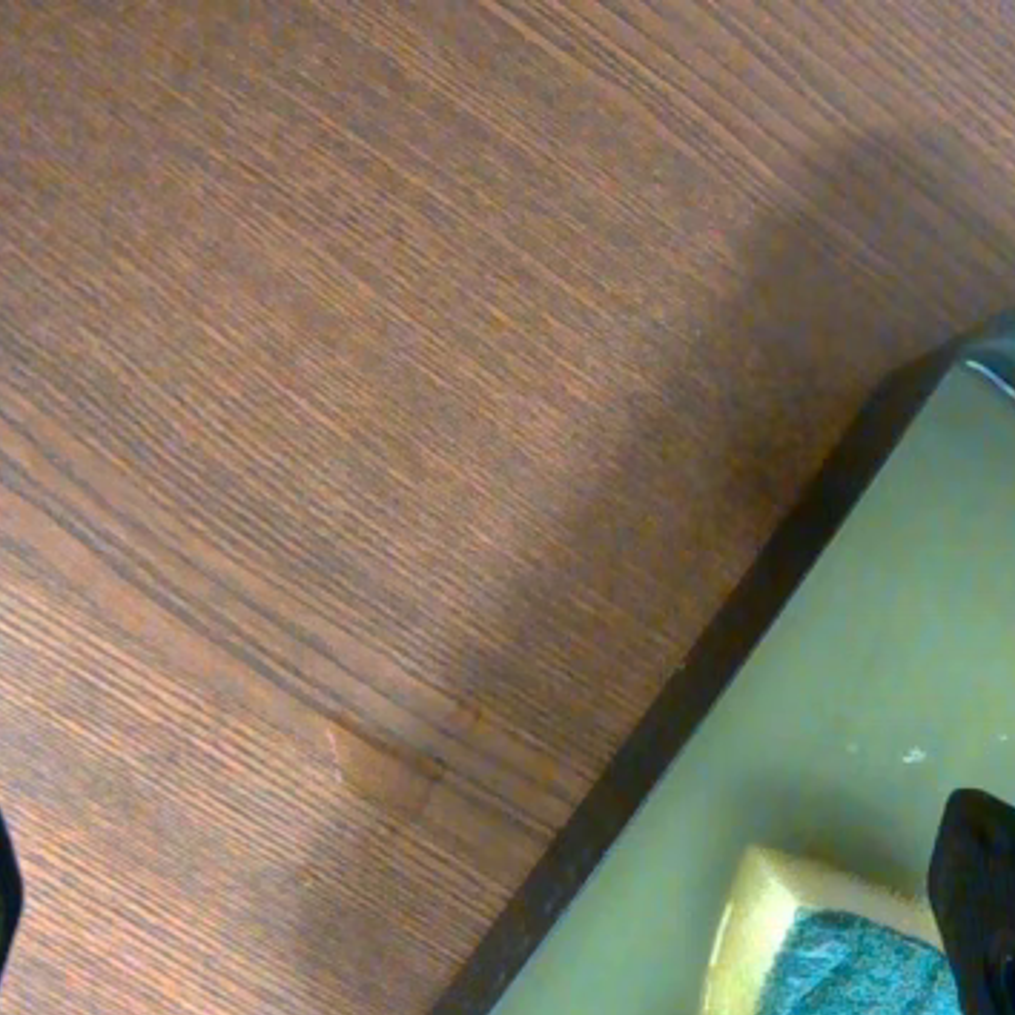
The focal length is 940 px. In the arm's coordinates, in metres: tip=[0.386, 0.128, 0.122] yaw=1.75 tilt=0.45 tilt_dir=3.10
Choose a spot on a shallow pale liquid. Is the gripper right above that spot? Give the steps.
Shallow pale liquid: pixel (1010, 649)
Going straight down, the gripper lands at: (422, 644)
Gap right in the image ~ 0.153 m
Gap up in the image ~ -0.002 m
Image right, in the arm's axes = (cos(yaw), sin(yaw)) = (cos(1.75), sin(1.75)) = (-0.178, 0.984)
Image up, in the arm's axes = (-sin(yaw), cos(yaw)) = (-0.984, -0.178)
Move = gap right * image right + gap up * image up = 0.153 * (-0.178, 0.984) + (-0.002) * (-0.984, -0.178) = (-0.025, 0.151) m
New position = tip + move = (0.386, 0.128) + (-0.025, 0.151) = (0.361, 0.279) m
Length of the move = sqrt((-0.025)**2 + 0.151**2) = 0.153 m
Lined up (within 0.02 m)? 0.153 >= 0.02, so no
